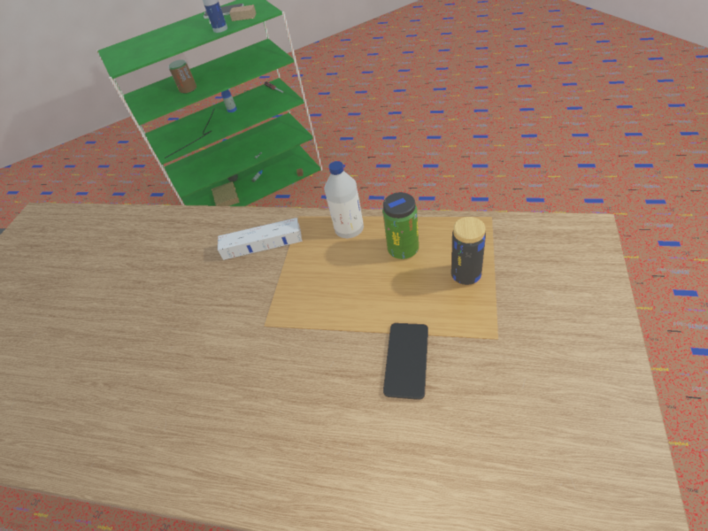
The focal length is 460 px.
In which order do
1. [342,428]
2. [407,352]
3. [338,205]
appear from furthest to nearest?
1. [338,205]
2. [407,352]
3. [342,428]

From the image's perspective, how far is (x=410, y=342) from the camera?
2.833 ft

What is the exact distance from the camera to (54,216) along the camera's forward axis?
1.292 metres

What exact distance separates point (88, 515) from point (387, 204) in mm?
1376

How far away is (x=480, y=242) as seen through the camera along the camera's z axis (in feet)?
2.775

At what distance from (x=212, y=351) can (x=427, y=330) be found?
1.401ft

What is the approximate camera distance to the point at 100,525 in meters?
1.422

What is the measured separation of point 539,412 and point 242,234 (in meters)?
0.720

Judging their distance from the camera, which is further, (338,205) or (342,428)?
(338,205)

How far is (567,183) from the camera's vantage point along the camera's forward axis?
2077mm

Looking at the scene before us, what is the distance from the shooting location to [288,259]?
3.460ft

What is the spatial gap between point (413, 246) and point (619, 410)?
0.470m

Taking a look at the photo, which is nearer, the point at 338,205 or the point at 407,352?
the point at 407,352

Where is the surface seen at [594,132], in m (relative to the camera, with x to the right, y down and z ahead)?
(1.184, -0.656, 2.278)

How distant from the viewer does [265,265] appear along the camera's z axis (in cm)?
105.8

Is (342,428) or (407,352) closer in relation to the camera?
(342,428)

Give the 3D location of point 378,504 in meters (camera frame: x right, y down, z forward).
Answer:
(0.037, 0.365, 0.705)

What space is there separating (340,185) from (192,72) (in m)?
1.421

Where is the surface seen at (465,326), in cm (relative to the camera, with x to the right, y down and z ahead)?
(21.1, 11.5, 87.9)

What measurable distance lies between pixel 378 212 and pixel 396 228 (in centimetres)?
19.4

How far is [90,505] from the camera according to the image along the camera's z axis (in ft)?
4.802

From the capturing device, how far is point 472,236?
2.733 ft

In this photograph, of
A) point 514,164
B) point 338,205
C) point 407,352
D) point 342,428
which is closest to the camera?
point 342,428
